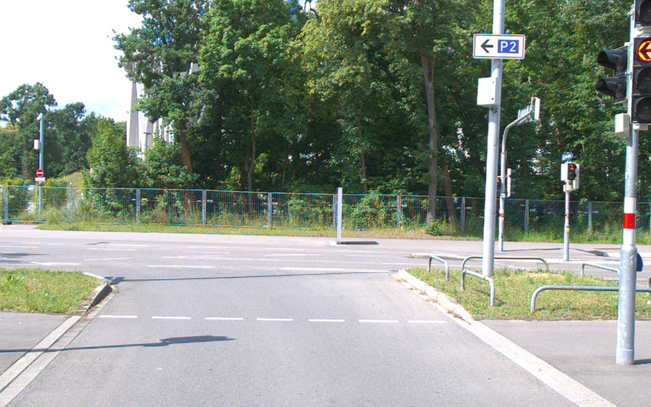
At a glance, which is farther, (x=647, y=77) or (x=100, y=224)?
(x=100, y=224)

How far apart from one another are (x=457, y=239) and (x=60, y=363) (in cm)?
3231

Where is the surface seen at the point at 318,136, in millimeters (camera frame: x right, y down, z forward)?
(-403, -3852, 46256)

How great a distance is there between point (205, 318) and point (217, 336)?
1.49m

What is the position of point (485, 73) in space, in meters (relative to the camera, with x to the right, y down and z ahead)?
(9.02, -6.98, 43.36)

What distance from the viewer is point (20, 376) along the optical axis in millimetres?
6711

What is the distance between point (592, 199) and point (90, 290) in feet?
126

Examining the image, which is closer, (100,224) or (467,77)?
(100,224)

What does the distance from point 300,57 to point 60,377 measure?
37.4m

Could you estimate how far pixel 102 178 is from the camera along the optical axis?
42.4 metres

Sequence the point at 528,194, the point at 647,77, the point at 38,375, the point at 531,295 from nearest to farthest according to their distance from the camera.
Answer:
the point at 38,375
the point at 647,77
the point at 531,295
the point at 528,194

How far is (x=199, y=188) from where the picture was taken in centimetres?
4520

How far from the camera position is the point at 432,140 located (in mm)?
39445

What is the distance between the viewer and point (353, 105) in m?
43.2

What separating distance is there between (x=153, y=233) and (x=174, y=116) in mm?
6882

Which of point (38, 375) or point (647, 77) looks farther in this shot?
point (647, 77)

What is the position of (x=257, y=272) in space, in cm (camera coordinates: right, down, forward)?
(-144, 139, 1615)

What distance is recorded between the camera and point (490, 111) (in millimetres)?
43779

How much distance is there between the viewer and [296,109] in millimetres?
42399

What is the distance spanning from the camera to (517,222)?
4332cm

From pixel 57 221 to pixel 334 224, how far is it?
1476 cm

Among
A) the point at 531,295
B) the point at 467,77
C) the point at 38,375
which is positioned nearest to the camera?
the point at 38,375

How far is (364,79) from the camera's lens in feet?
121
